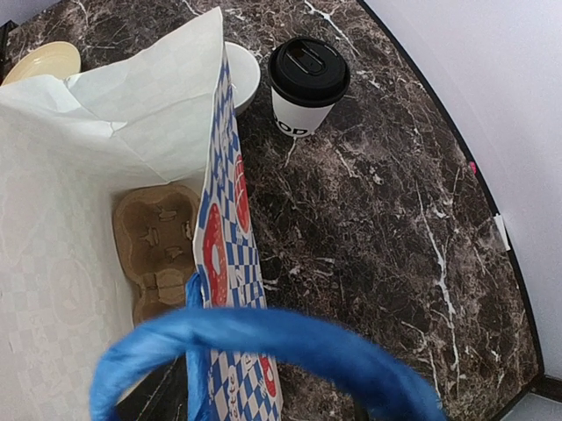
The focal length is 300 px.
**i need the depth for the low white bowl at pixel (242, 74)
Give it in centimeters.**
Approx. 35.3 cm.

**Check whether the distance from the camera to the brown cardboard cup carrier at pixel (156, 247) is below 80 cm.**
Yes.

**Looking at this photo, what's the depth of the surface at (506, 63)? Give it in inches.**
Approx. 11.3 in.

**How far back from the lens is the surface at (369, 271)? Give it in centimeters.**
Approx. 36.2 cm.

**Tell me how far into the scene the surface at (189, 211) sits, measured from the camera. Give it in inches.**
Approx. 13.1 in.

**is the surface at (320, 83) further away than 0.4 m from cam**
No.

